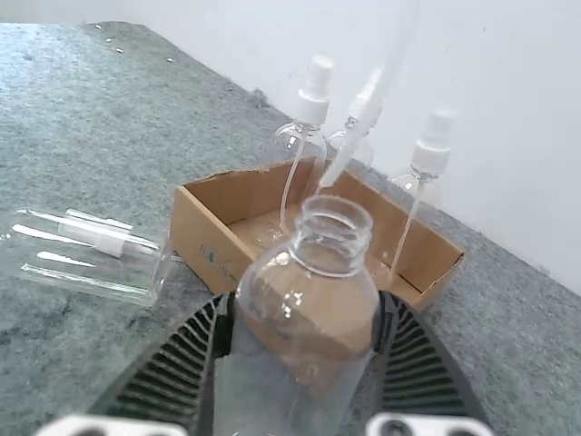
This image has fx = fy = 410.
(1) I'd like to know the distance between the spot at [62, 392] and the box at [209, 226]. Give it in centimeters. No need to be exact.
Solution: about 11cm
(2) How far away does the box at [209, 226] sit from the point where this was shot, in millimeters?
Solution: about 255mm
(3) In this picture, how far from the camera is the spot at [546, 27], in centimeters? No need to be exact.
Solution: about 37cm
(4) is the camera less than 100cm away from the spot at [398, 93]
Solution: yes
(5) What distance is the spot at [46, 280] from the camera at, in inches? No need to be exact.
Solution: about 10in
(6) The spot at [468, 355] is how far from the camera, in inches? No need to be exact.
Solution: about 12in
